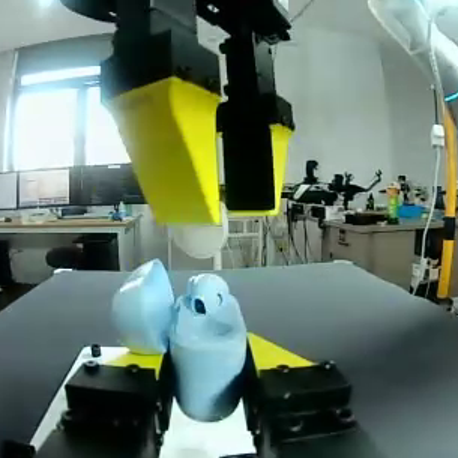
### Does the pale-blue earbud case measure less than 5.6 cm from side to side? Format: JSON
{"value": true}

